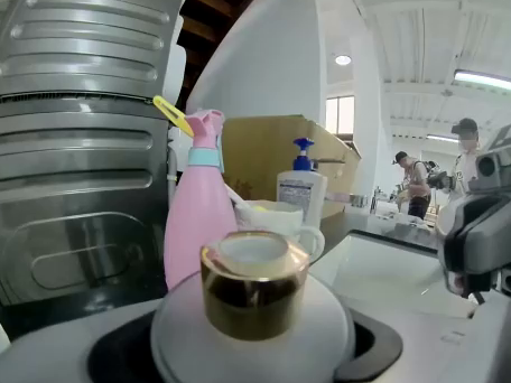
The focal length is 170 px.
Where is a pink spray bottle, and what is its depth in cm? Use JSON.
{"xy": [197, 209], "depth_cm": 14.6}
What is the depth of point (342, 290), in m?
0.41
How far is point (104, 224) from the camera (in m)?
0.33
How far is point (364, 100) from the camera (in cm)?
126.4
